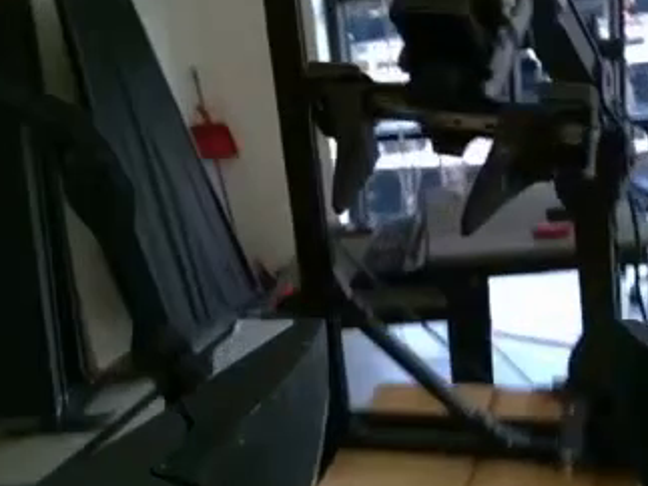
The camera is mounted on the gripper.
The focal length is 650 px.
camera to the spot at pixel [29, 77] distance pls 2.87 meters
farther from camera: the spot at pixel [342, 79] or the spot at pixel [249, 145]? The spot at pixel [249, 145]
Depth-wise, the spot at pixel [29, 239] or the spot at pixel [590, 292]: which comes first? The spot at pixel [590, 292]
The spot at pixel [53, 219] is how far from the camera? 2.89 meters
